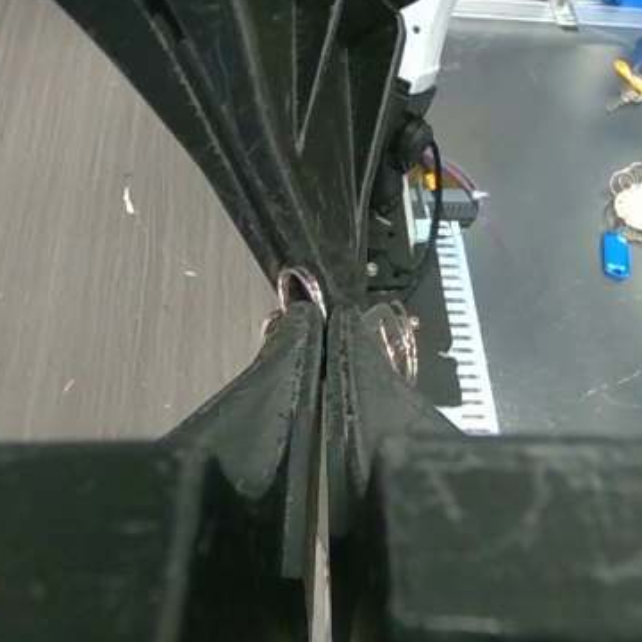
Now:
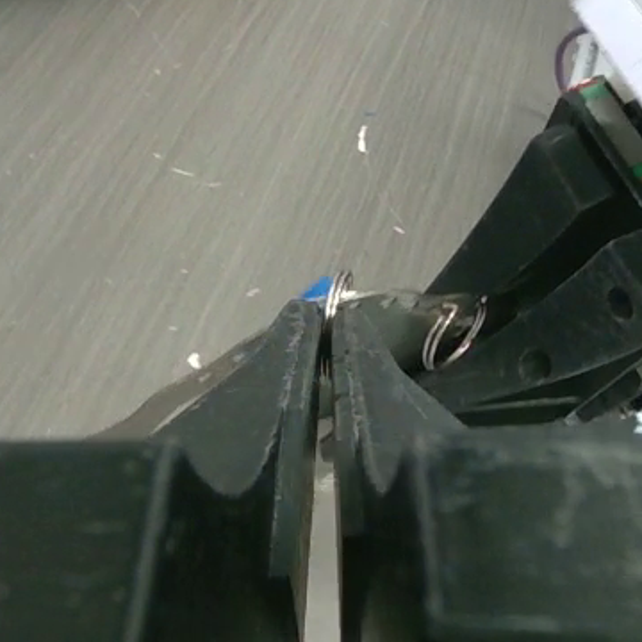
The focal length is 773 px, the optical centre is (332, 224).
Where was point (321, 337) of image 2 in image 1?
on the gripper
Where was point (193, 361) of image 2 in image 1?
hidden
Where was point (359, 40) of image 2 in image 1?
[95, 107]
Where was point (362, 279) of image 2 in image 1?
[171, 331]
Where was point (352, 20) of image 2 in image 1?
[82, 90]
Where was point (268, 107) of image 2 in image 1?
[26, 203]
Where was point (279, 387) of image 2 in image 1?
on the gripper
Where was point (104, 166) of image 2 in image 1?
out of view
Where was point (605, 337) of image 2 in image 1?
moved
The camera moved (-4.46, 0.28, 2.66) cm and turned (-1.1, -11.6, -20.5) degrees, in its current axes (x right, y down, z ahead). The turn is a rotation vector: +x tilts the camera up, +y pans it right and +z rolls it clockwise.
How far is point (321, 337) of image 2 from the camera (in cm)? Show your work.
Match in image 1: it moves with the camera, so can't triangulate
Depth ≈ 12.5 cm
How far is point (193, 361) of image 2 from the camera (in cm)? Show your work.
Match in image 1: hidden, so can't triangulate
Depth ≈ 51.0 cm
